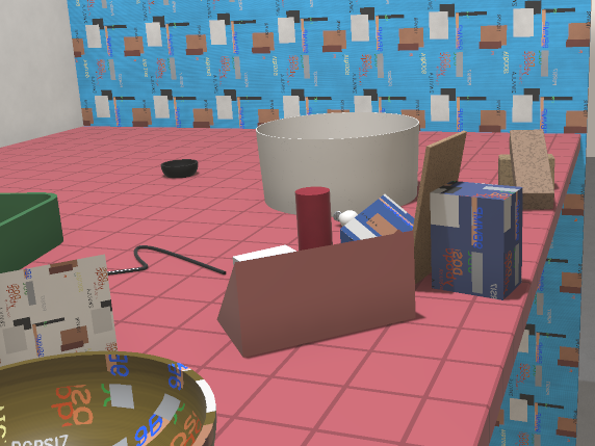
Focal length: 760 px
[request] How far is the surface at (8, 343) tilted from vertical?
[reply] Roughly 0 degrees
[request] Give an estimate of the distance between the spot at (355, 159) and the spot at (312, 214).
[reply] Roughly 18.7 centimetres
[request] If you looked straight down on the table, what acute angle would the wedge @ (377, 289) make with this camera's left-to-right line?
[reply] Roughly 20 degrees
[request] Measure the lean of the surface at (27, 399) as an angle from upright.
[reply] Roughly 24 degrees
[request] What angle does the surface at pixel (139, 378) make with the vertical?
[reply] Roughly 13 degrees
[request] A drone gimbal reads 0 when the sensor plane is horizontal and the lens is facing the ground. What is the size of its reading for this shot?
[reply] Roughly 74 degrees
